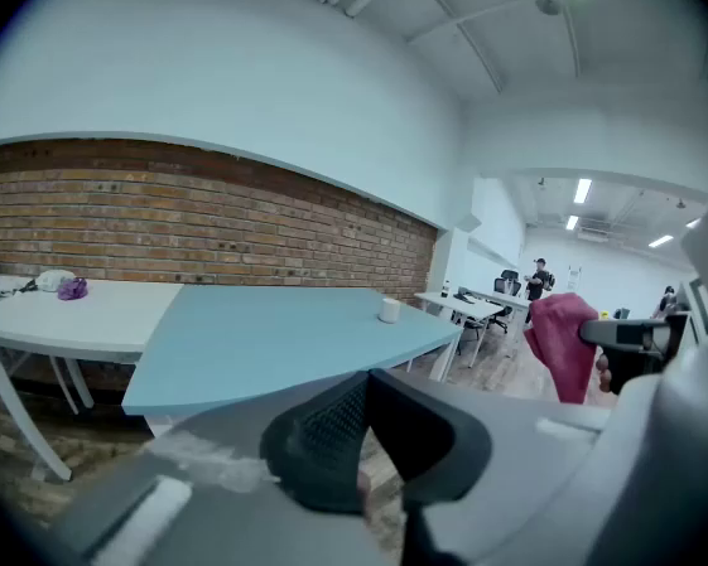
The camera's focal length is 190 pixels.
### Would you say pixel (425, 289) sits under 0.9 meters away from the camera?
No

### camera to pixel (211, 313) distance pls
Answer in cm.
58.7

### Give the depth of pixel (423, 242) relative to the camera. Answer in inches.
70.3

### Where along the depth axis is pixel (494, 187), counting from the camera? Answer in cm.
240.2

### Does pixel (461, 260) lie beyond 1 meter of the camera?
Yes

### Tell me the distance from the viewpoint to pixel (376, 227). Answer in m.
1.403

